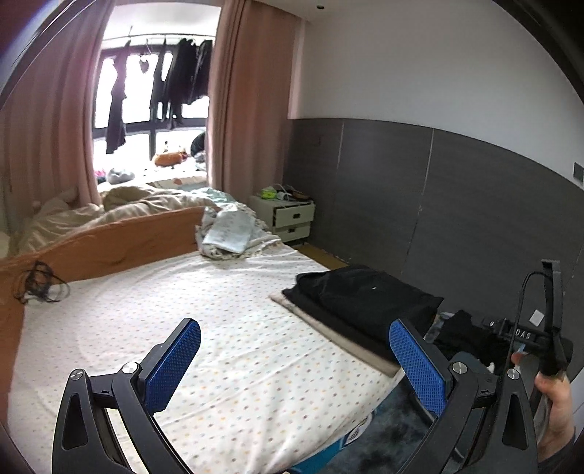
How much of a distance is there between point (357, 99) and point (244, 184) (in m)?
1.142

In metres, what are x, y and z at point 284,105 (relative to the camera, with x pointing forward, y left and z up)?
(1.713, 0.082, 1.348)

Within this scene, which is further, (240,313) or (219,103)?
(219,103)

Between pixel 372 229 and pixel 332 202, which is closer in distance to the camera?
pixel 372 229

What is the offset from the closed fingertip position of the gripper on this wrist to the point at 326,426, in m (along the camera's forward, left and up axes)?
(0.199, -0.063, -0.288)

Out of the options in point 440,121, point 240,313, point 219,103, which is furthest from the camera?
point 219,103

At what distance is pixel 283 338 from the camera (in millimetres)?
534

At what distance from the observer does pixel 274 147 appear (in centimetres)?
184.1

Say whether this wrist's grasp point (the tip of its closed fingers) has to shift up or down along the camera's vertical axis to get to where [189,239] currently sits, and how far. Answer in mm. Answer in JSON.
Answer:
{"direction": "up", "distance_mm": 106}

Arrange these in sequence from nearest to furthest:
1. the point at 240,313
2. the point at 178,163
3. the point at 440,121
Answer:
1. the point at 240,313
2. the point at 440,121
3. the point at 178,163

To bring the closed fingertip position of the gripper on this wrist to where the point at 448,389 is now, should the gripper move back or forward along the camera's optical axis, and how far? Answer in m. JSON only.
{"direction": "back", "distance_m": 0.074}

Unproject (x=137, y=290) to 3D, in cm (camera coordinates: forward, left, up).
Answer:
(62.4, 52.7, -12.0)

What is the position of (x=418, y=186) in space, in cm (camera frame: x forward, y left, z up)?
(120.0, -77.8, 42.4)

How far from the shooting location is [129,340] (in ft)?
1.455

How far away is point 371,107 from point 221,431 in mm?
1804

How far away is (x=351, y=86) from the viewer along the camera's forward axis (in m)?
1.320

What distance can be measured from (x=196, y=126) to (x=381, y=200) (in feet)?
6.928

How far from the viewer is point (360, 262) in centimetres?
167.5

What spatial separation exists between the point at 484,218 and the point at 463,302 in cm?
52.7

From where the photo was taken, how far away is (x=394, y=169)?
4.248 feet

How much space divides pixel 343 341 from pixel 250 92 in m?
1.811

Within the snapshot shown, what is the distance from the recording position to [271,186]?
1861 millimetres

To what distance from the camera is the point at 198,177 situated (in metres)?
1.605

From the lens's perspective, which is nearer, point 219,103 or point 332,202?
point 219,103

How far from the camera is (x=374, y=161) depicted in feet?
4.549

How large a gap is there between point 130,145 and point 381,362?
270.1 cm

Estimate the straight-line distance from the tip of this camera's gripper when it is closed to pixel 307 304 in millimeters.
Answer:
464
